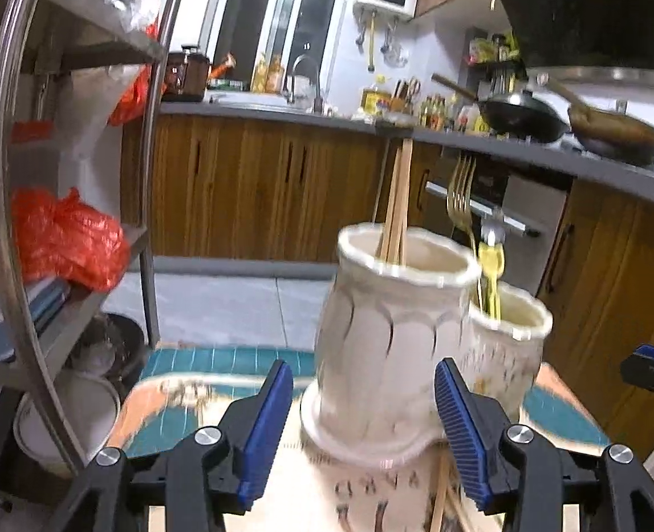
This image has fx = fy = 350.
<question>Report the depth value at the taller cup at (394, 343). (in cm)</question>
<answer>17</answer>
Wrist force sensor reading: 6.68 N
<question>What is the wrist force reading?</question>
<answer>The wrist force sensor reads 6.68 N.</answer>
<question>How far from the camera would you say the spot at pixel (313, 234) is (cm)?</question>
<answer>165</answer>
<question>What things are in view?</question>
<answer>Utensil holder, chopsticks, forks, pans, cabinets, metal shelf, red bags</answer>
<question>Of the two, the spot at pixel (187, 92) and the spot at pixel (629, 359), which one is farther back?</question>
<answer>spot at pixel (187, 92)</answer>
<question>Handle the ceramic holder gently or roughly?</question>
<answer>Gently</answer>
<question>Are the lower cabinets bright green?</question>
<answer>No, they're brown wood.</answer>
